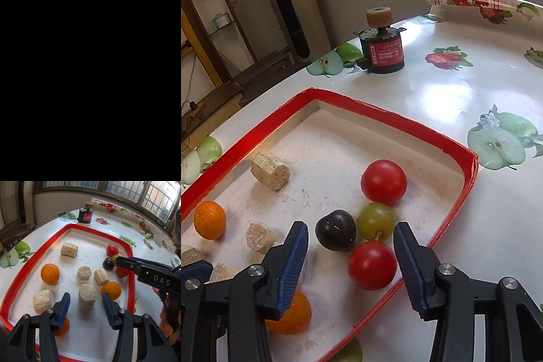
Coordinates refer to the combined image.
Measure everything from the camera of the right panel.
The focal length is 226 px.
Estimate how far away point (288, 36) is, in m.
1.586
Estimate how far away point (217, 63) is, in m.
1.505
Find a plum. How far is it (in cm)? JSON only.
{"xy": [336, 230], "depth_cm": 14.0}
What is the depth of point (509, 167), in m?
0.158
